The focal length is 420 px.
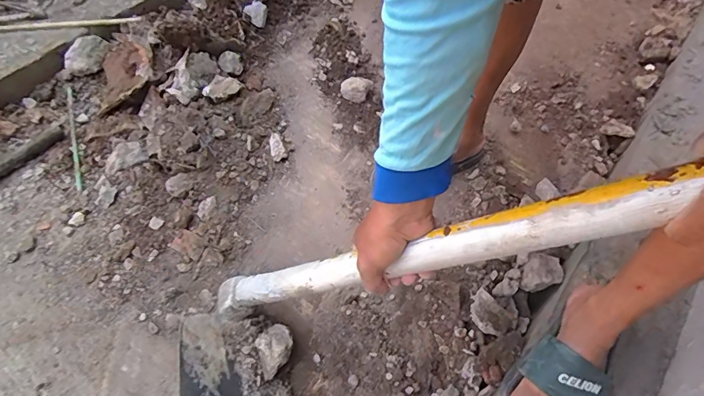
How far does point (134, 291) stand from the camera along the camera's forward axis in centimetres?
73.6

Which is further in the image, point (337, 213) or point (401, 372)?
point (337, 213)

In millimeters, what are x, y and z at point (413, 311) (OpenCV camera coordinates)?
(108, 200, 738)

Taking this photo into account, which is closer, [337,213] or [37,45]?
[337,213]

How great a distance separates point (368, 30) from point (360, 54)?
117 millimetres

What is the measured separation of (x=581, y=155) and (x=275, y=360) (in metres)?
0.785

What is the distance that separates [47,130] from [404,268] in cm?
88.7

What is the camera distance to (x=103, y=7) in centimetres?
104.8

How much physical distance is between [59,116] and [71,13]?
0.278 metres

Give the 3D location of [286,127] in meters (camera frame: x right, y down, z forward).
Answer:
(-0.150, -0.162, 0.957)

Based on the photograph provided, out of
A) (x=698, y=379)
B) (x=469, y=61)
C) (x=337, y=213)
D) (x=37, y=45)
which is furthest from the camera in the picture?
(x=37, y=45)

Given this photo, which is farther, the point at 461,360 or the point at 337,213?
the point at 337,213

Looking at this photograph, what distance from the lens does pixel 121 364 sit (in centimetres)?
67.9

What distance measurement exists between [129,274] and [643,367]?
869mm

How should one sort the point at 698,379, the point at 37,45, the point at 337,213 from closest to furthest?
the point at 698,379 < the point at 337,213 < the point at 37,45

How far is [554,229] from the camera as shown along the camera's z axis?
0.344m

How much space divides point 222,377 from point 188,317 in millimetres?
101

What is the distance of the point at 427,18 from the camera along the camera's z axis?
313 mm

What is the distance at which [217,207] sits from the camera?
819mm

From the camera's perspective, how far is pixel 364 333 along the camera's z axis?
711mm

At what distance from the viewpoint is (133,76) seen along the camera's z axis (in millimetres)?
938

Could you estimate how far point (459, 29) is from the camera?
31.9cm

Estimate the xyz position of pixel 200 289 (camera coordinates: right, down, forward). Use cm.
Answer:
(-26.9, 16.4, 74.6)
